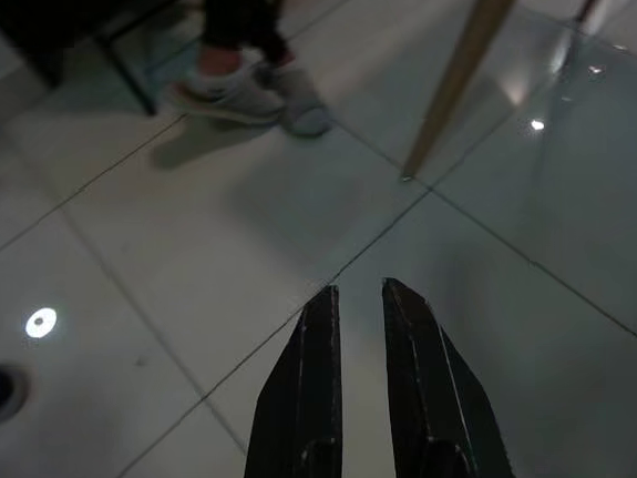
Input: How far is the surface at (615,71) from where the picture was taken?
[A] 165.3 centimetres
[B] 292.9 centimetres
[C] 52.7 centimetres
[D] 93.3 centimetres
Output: [D] 93.3 centimetres
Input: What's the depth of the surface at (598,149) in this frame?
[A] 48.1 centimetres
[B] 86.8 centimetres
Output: [B] 86.8 centimetres
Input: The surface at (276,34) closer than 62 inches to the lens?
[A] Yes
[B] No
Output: [A] Yes
